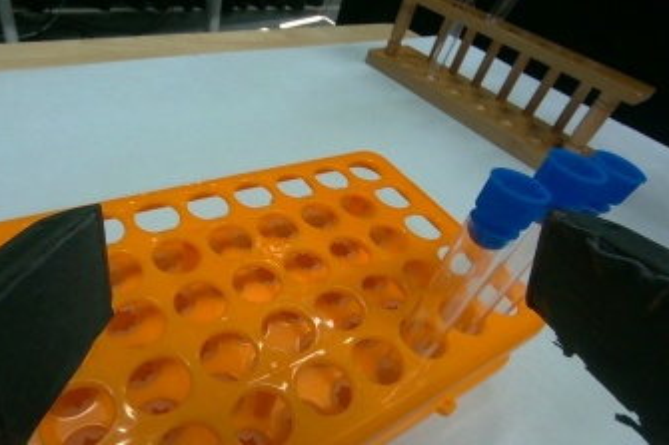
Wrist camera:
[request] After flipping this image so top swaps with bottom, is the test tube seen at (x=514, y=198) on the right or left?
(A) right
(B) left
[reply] (A) right
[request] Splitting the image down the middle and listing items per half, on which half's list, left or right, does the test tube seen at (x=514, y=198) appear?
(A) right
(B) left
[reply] (A) right
